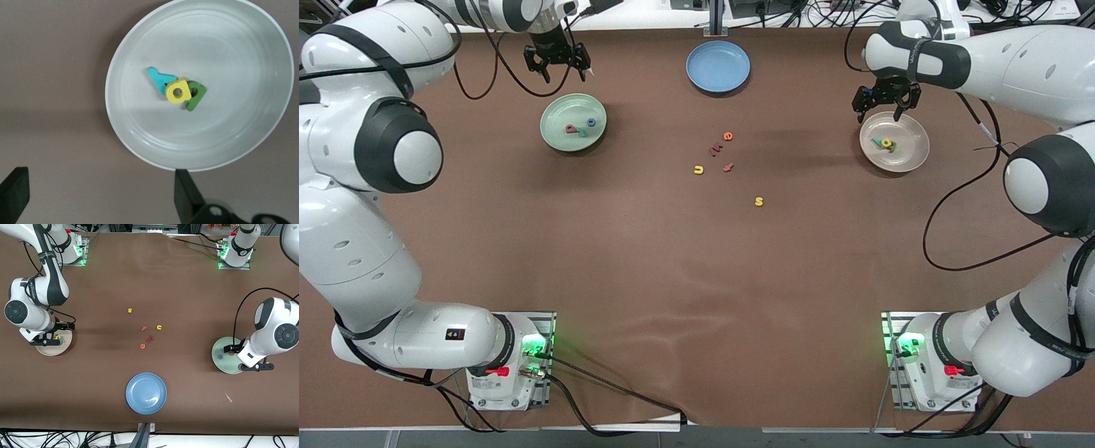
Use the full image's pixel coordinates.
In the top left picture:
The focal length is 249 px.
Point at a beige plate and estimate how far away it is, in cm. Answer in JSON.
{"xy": [222, 32], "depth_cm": 25.7}
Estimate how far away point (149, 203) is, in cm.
33.7
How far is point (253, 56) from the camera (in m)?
0.264
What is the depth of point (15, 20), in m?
0.252
